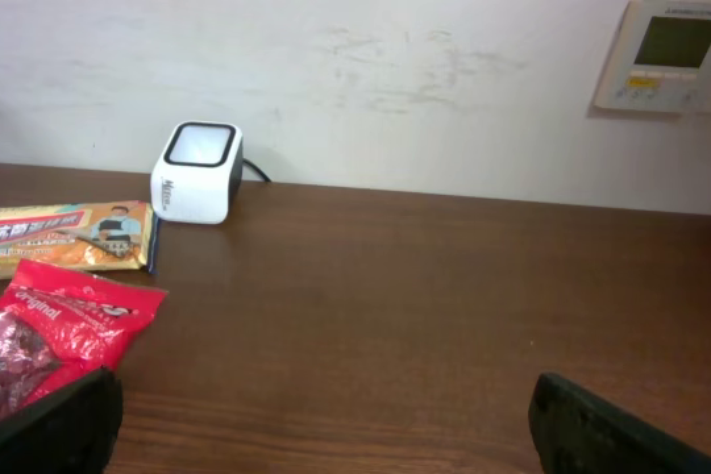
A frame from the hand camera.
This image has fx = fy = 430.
Prompt: Right or left: which way to slide the gripper toward the red snack bag near (57,329)?
Response: left

Prompt: Depth to the red snack bag near (57,329), please.
Response: 27.9 centimeters

